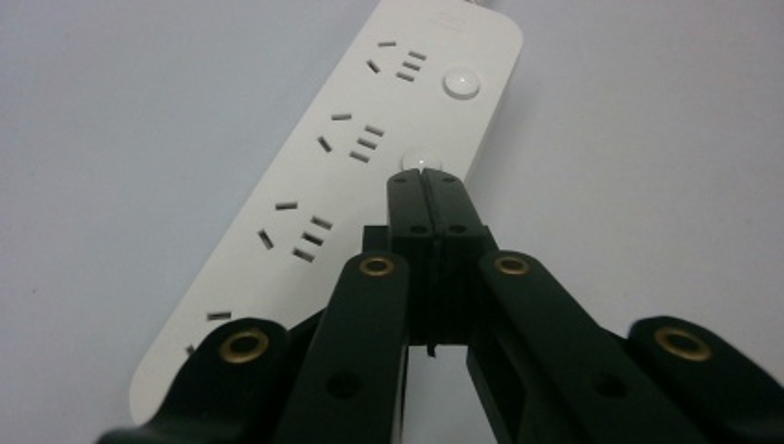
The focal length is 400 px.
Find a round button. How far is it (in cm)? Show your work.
Pixel: (461, 80)
Edge pixels: (444, 84), (479, 84)
Size in pixels = 479 - 444 = 35 px
Physical size ≈ 1.5 cm
Depth = focal length · physical size / size in pixels = 400 · 1.5 / 35 = 17.1 cm
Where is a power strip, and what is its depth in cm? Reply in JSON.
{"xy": [398, 115], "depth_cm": 16.3}
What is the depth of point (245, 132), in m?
0.195
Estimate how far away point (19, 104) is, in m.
0.203
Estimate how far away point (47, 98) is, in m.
0.205
